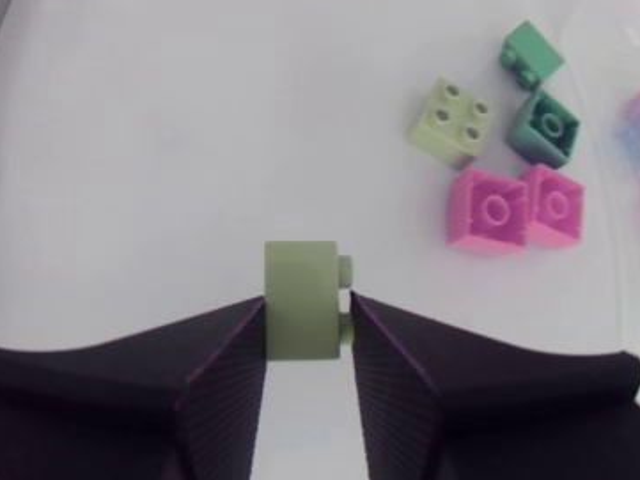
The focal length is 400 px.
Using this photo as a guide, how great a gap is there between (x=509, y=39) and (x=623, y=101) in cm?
12.6

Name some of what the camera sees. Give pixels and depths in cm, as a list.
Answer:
- lime green brick (300, 300): 10.0 cm
- loose bricks (513, 208): 16.9 cm

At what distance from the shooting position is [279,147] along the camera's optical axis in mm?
178

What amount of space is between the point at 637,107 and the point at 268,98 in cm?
25.2

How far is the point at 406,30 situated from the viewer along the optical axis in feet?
0.67

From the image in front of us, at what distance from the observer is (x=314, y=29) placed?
19.5cm

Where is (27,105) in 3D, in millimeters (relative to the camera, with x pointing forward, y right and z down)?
(166, -157, -68)

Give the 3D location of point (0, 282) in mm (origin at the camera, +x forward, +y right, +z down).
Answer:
(147, -151, 25)

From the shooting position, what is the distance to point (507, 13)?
220 millimetres

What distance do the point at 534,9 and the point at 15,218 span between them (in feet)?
1.14

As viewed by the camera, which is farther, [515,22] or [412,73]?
[515,22]

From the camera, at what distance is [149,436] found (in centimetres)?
4.2

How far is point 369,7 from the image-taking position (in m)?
0.20

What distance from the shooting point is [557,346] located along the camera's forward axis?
0.17 meters

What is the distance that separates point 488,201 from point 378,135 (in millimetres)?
60

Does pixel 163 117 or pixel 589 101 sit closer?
pixel 163 117

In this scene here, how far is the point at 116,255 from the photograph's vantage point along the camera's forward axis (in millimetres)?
159

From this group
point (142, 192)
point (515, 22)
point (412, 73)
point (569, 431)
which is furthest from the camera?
point (515, 22)
